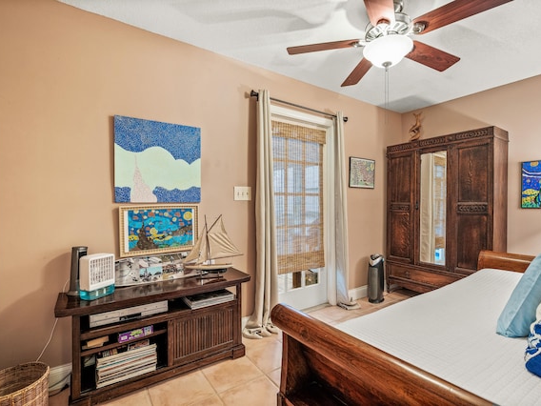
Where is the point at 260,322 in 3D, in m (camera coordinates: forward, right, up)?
(2.58, -0.09, -1.13)

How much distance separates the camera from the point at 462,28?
2.02m

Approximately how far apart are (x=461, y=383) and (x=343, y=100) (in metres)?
3.13

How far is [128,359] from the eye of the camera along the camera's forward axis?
178cm

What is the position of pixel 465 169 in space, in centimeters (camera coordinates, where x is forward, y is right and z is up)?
(286, 210, 36)

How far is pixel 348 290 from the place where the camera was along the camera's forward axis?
3.26 meters

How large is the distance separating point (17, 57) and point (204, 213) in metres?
1.57

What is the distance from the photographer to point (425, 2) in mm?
1765

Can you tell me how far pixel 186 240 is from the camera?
2.29 meters

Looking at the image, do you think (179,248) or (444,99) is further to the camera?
(444,99)

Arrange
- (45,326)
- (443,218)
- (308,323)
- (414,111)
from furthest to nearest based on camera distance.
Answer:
(414,111) > (443,218) > (45,326) > (308,323)

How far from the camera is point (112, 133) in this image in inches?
80.3

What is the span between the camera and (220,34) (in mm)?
2196

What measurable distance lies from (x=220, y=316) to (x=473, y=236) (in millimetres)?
2667

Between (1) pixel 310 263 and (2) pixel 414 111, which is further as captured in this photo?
(2) pixel 414 111

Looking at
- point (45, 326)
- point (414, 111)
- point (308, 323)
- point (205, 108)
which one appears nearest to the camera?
point (308, 323)

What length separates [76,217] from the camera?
193cm

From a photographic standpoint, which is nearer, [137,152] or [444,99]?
[137,152]

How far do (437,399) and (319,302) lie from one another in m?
2.71

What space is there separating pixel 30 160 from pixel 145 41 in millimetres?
1204

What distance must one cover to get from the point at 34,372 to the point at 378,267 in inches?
125

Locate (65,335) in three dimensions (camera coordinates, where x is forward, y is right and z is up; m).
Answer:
(1.91, -1.40, -0.91)

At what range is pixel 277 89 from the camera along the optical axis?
2821 mm
